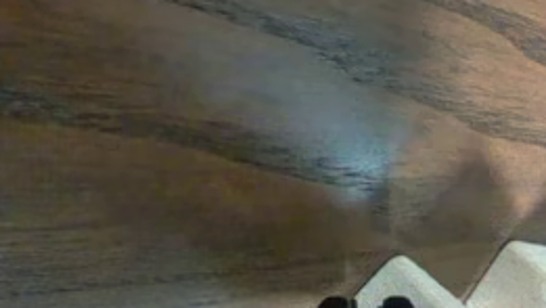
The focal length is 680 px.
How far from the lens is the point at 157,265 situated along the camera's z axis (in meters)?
0.086

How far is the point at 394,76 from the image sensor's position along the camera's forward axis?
8.8 cm

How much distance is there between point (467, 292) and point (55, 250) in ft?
0.275

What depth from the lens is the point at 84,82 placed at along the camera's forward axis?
0.067 metres

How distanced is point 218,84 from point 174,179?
0.012m

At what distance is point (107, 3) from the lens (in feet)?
0.209

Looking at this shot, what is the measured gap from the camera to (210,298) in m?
0.094

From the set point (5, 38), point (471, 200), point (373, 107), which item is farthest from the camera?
point (471, 200)

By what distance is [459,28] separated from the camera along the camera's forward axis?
0.089 metres

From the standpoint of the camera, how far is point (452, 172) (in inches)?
4.24

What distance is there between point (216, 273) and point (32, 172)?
0.030 metres

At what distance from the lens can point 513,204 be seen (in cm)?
12.3

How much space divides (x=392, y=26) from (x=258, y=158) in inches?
0.92

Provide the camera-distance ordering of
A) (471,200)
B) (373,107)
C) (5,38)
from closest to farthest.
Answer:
(5,38) → (373,107) → (471,200)

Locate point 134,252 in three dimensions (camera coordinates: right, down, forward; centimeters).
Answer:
(-1.6, 1.1, 8.3)

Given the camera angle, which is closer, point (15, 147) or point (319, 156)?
point (15, 147)

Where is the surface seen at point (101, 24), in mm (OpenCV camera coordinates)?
(-16, -12, 65)

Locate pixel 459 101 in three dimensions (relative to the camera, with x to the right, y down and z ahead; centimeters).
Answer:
(2.8, -0.8, 9.8)

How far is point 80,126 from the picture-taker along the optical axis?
70 millimetres

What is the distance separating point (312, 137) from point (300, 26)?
1.6cm

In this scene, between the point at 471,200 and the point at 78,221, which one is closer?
the point at 78,221

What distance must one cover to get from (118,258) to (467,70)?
5.3cm

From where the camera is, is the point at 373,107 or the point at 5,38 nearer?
the point at 5,38
